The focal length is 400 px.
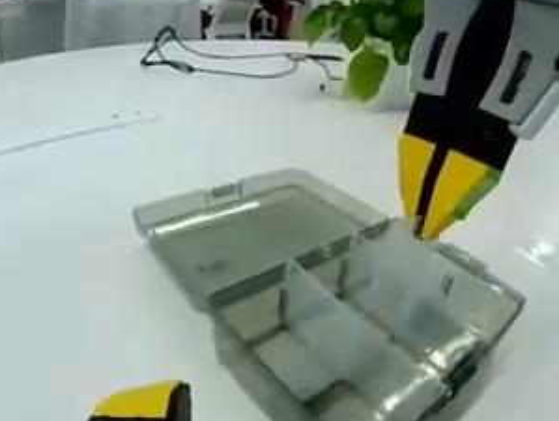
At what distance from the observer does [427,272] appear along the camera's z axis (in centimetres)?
26.5

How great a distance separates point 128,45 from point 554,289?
3.562 ft

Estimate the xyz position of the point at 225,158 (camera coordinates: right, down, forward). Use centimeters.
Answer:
(-6.3, -5.8, 44.2)

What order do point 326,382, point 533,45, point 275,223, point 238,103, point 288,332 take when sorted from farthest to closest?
1. point 238,103
2. point 275,223
3. point 288,332
4. point 326,382
5. point 533,45

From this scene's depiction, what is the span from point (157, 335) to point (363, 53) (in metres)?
0.565

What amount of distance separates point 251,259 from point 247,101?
1.396ft

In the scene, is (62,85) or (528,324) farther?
(62,85)

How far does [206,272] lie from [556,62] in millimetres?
218

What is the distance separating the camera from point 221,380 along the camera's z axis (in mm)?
205

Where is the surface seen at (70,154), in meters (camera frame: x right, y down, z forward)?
(-0.248, -0.062, 0.410)

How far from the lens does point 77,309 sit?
0.233 meters

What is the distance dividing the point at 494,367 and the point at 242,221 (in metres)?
0.206

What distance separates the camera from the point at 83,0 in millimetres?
904

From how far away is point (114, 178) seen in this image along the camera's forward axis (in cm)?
37.8

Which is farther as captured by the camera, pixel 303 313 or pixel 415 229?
pixel 303 313

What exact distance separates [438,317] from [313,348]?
0.096 m

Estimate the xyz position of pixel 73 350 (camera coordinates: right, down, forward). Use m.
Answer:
(-0.130, 0.081, 0.206)

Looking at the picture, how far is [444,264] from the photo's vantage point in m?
0.252

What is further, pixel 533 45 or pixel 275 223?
pixel 275 223

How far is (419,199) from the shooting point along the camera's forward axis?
17.7cm

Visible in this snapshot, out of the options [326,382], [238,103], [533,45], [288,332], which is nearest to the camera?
[533,45]

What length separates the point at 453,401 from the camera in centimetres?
19.8

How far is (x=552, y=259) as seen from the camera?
332mm
